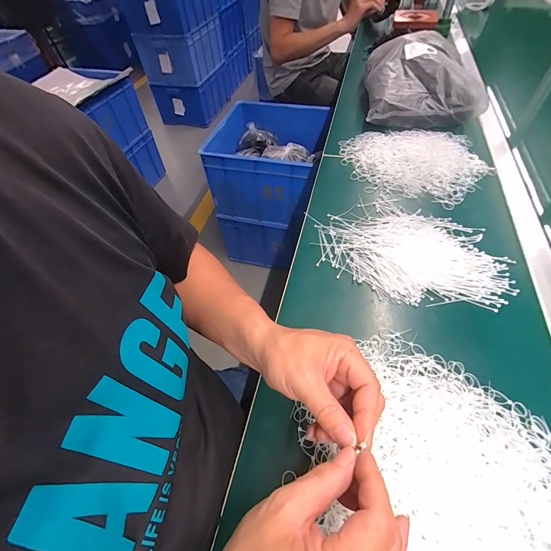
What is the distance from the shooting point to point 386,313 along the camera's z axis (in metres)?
0.412

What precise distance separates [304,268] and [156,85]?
2443 millimetres

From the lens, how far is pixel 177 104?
226.4 cm

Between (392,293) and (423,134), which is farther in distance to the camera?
(423,134)

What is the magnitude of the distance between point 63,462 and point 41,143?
19.0 centimetres

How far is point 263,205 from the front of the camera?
45.15 inches

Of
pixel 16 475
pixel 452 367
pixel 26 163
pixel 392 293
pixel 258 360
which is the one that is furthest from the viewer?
pixel 392 293

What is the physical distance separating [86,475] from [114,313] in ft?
0.320

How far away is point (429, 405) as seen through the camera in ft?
1.019

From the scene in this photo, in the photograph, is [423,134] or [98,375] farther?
[423,134]

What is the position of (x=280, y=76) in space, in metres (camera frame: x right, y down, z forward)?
(0.020, -0.869, 1.291)

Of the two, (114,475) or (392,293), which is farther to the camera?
(392,293)

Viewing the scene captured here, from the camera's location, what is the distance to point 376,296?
16.97 inches

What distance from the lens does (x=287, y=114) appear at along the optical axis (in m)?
1.281

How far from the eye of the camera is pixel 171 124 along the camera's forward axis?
2403 millimetres

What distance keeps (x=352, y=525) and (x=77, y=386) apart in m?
0.177

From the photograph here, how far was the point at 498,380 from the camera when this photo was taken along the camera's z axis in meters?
0.345

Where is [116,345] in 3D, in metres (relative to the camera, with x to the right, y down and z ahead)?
(-0.107, 0.047, 0.198)

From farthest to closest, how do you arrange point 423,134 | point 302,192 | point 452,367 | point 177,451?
point 302,192, point 423,134, point 452,367, point 177,451

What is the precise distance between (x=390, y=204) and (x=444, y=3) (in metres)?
1.535

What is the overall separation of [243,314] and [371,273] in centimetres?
23.1

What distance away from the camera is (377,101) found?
2.305 ft

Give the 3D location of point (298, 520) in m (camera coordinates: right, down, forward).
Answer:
(0.014, 0.152, 0.184)
